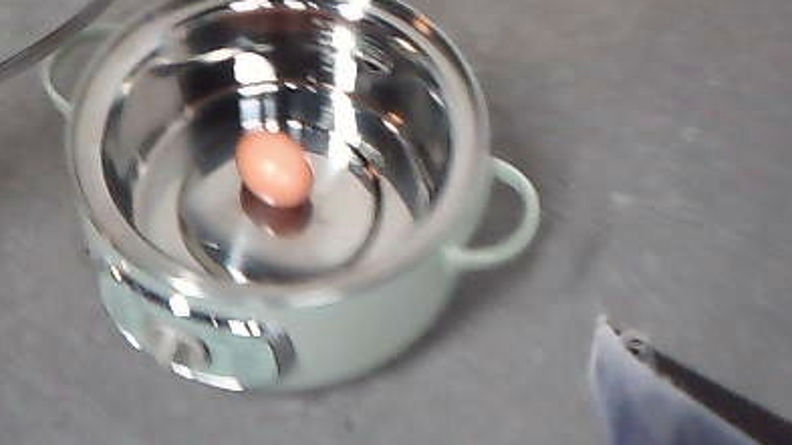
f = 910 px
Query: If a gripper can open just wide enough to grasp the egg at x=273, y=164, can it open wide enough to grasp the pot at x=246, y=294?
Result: no
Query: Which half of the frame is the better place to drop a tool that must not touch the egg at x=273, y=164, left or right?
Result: right
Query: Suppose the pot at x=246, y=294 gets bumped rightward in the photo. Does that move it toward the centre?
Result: yes
